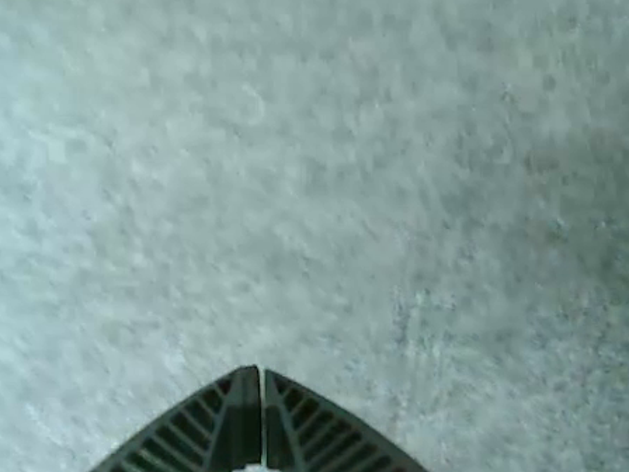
[request] Range to the surface at [69, 295]?
(a) 100 centimeters
(b) 19 centimeters
(c) 57 centimeters
(d) 33 centimeters
[reply] (d)
[request] What's the range from the camera to the surface at [184, 448]?
(a) 5 centimeters
(b) 10 centimeters
[reply] (b)
[request] What's the distance to the surface at [438, 295] from the camera position?
(a) 29 centimeters
(b) 16 centimeters
[reply] (a)
